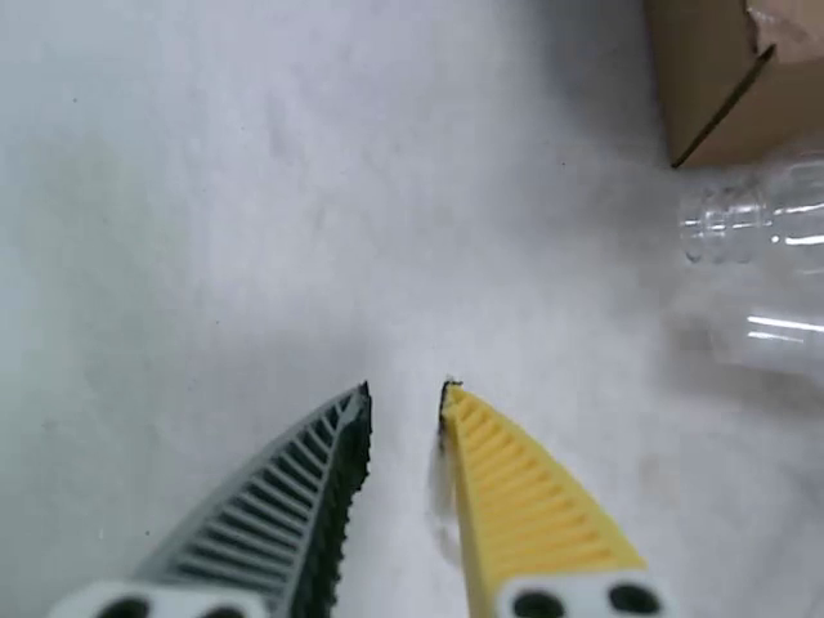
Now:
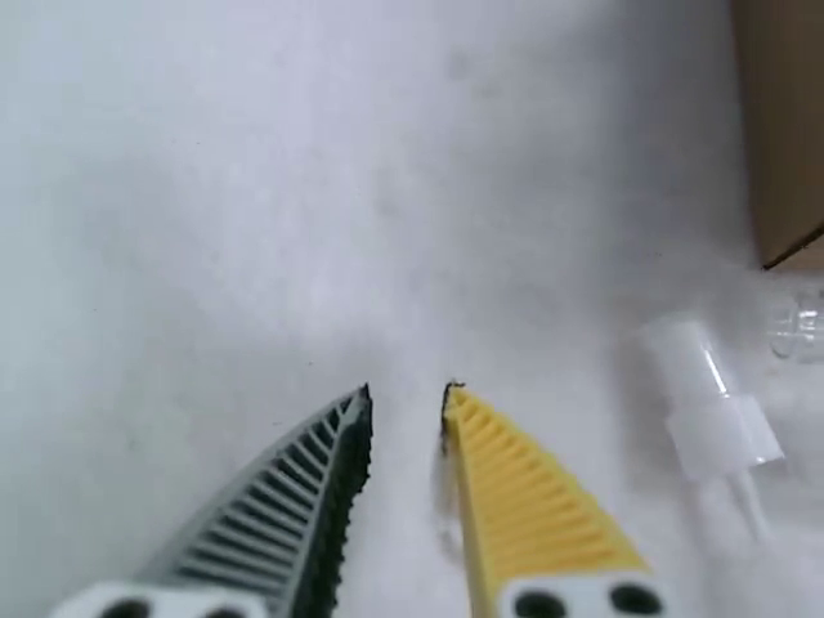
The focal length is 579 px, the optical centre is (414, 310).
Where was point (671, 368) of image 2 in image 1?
[583, 285]
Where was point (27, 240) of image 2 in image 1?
out of view
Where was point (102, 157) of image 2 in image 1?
out of view
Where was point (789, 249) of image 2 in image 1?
[693, 143]
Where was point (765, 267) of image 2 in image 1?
[673, 165]
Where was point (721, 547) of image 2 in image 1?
[645, 460]
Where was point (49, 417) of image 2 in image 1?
out of view
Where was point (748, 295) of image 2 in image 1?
[658, 198]
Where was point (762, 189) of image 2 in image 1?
[666, 83]
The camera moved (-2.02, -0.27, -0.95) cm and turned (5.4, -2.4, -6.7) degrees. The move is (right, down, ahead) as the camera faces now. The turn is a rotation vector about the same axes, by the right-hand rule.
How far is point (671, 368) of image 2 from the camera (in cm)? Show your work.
Match in image 1: (583, 285)
Lens distortion: small
Without the rotation = (583, 285) rotated by (-5.4, 2.4, 6.7) degrees = (609, 361)
Disparity in x = 609 - 671 = -62 px
Pixels from centre = 609 - 414 = 195 px
Depth = (focal length * move right - pixels from centre * move ahead) / disparity = (579 * (-2.02) - 195 * (-0.95)) / (-62) = (-1169.58 - (-185.25)) / (-62) = -984.33 / (-62) = 15.9 cm
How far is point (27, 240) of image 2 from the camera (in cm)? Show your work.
Match in image 1: out of view, so can't triangulate
Depth: about 20.0 cm
